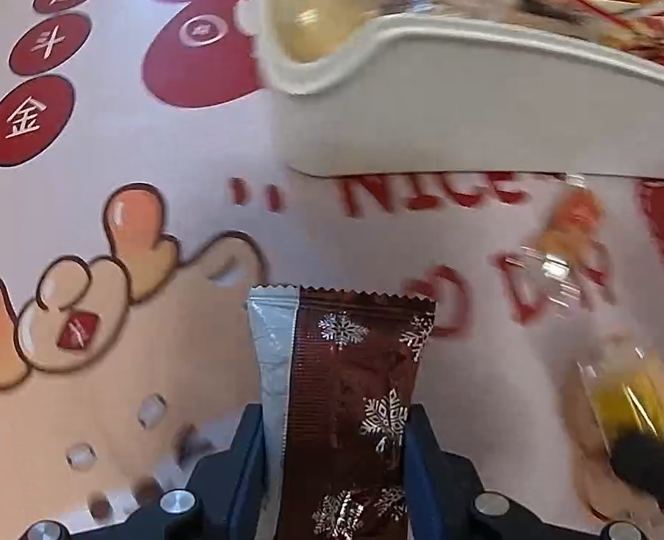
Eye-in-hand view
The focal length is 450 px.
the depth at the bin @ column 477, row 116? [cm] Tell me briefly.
About 15.6 cm.
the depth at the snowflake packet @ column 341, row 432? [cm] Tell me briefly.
About 10.7 cm.
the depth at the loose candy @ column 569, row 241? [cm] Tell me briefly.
About 19.4 cm.
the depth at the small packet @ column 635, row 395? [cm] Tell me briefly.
About 10.9 cm.
